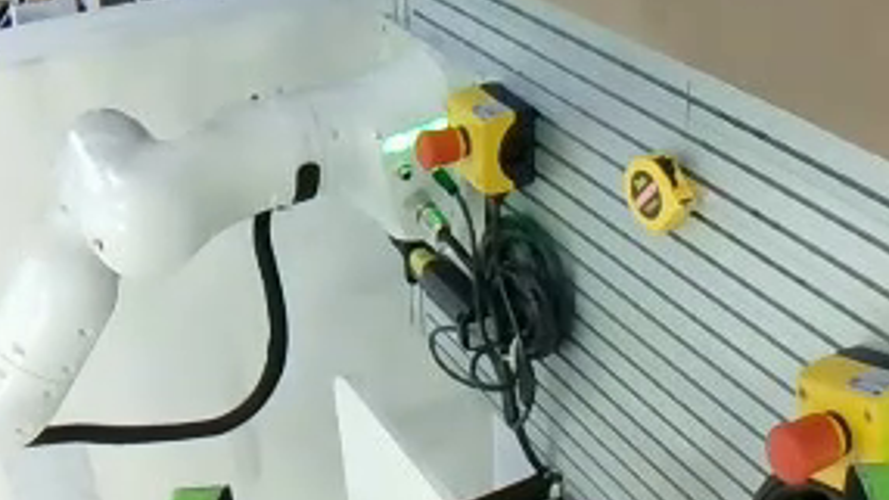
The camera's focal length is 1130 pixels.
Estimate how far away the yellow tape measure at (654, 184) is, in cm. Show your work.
Actual size ≈ 6.3 cm
Edges: (641, 157), (677, 229)
Apparent size = sqrt((677 - 641)^2 + (229 - 157)^2) = 80 px
Depth = focal length * actual size / apparent size = 1130 * 6.3 / 80 = 89.0 cm
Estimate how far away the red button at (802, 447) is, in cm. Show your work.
Actual size ≈ 5.1 cm
Edges: (769, 464), (844, 427)
Apparent size = sqrt((844 - 769)^2 + (464 - 427)^2) = 84 px
Depth = focal length * actual size / apparent size = 1130 * 5.1 / 84 = 68.6 cm
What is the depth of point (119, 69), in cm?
197.3
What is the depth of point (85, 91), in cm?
193.6
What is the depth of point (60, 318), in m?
0.975
